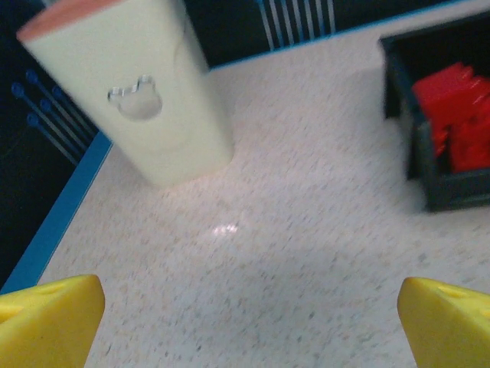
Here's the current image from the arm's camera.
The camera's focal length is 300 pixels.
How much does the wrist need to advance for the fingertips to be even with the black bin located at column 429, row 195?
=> about 12.2 cm
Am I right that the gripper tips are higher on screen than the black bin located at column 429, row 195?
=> no
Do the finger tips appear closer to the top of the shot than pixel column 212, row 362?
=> yes
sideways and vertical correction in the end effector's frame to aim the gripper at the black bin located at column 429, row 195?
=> right 13.0 cm, down 3.3 cm
